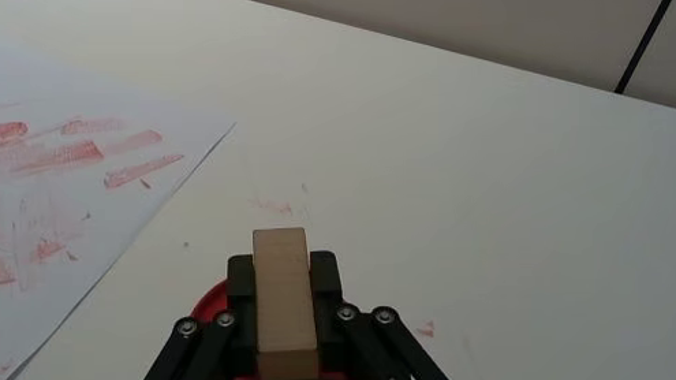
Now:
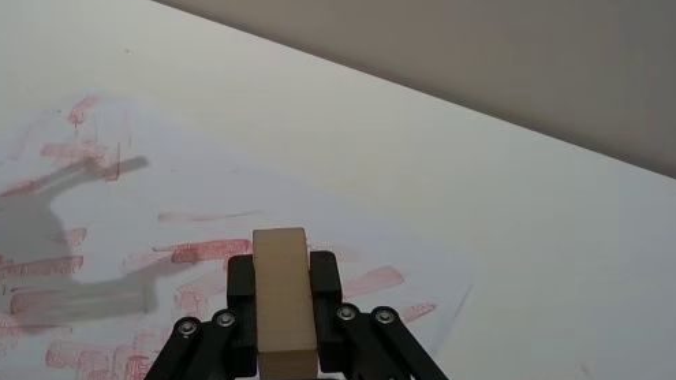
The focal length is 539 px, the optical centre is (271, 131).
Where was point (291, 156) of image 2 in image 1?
[80, 52]
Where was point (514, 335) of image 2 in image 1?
[253, 171]
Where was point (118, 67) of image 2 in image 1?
out of view
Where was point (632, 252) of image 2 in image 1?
[375, 101]
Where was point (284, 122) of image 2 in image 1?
[79, 25]
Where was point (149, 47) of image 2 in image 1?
out of view
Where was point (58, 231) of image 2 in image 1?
out of view
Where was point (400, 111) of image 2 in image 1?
[196, 9]
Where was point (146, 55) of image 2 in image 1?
out of view
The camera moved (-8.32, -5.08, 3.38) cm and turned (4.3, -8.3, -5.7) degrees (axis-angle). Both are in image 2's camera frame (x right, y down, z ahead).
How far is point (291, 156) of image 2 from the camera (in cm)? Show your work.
Same point in image 1: (80, 52)
Lens distortion: small
With the camera's turn undone = (80, 52) rotated by (-4.3, 8.3, 5.7) degrees = (172, 81)
Shift in x = 172 − 291 = -119 px
Pixels from centre = 172 − 271 = -99 px
Depth = (focal length × move right − pixels from centre × move ahead) ÷ shift = (539 × (-8.32) − (-99) × 3.38) ÷ (-119) = (-4484.48 − (-334.62)) ÷ (-119) = -4149.86 ÷ (-119) = 34.9 cm
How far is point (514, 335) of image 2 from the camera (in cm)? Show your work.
Same point in image 1: (253, 171)
Lens distortion: small
With the camera's turn undone = (253, 171) rotated by (-4.3, 8.3, 5.7) degrees = (325, 214)
Shift in x = 325 − 514 = -189 px
Pixels from centre = 325 − 271 = 54 px
Depth = (focal length × move right − pixels from centre × move ahead) ÷ shift = (539 × (-8.32) − 54 × 3.38) ÷ (-189) = (-4484.48 − 182.52) ÷ (-189) = -4667 ÷ (-189) = 24.7 cm
